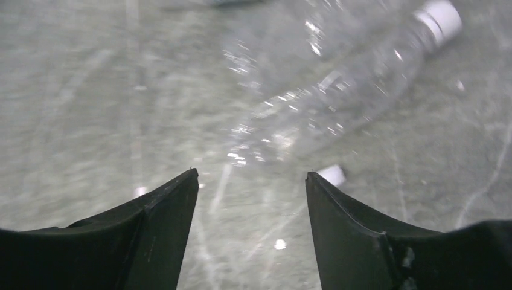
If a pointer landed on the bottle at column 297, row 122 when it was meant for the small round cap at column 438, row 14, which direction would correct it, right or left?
right
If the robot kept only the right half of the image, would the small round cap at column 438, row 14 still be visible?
yes
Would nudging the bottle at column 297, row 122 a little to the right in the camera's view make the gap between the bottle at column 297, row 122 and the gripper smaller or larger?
larger
